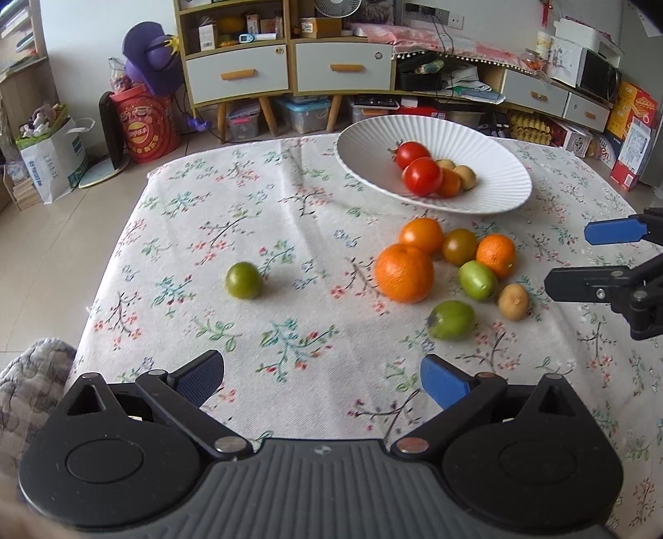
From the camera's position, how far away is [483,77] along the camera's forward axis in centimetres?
104.2

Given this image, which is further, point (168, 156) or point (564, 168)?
point (168, 156)

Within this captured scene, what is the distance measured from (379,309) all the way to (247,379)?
10.3 cm

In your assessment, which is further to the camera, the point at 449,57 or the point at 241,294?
the point at 449,57

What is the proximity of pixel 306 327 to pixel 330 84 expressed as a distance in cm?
110.1

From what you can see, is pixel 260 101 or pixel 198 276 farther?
pixel 260 101

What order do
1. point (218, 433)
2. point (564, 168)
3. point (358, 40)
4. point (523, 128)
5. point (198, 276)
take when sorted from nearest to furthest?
1. point (218, 433)
2. point (198, 276)
3. point (564, 168)
4. point (358, 40)
5. point (523, 128)

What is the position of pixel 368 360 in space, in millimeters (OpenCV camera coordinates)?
(30, 49, 192)

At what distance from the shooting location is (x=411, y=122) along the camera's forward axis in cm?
34.7

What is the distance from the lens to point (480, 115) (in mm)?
1151

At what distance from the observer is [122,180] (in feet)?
3.369

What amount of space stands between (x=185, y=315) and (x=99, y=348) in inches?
3.21

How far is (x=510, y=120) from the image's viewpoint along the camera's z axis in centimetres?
115.6

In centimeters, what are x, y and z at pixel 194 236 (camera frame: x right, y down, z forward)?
(-12.0, -4.5, 27.2)

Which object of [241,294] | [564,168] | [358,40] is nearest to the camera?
[241,294]

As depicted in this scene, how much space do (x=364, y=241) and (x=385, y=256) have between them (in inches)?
2.32

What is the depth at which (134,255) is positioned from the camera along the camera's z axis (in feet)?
0.854

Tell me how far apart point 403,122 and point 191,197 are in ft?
0.906

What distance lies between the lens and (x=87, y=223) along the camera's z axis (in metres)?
0.870

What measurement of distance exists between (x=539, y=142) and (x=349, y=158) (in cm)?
162.0

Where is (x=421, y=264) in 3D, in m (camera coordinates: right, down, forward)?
(0.066, -0.013, 0.198)

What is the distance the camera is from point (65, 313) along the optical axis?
63.2 cm

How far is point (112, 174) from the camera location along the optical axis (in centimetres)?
102.9
